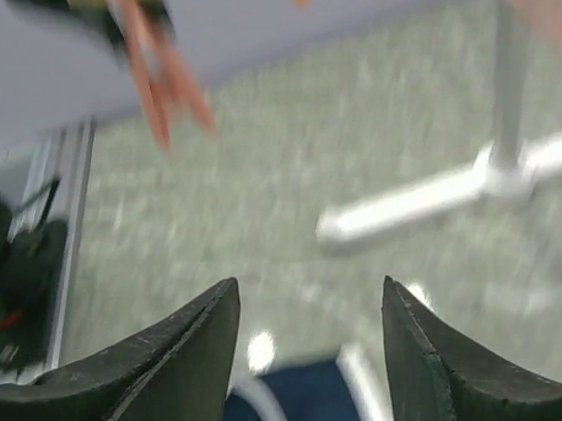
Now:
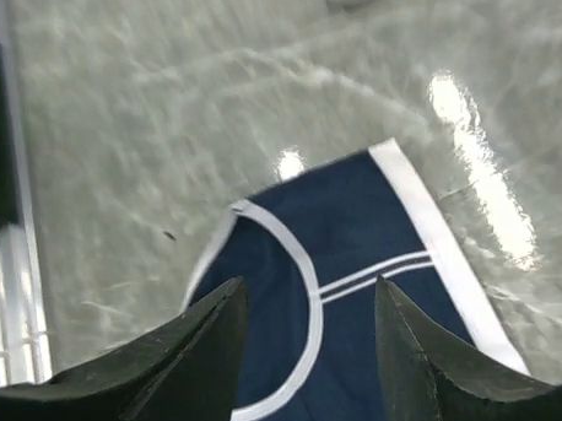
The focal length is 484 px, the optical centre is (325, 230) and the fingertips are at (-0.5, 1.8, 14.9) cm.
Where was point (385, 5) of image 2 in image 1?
[362, 256]
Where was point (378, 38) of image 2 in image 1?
[354, 276]
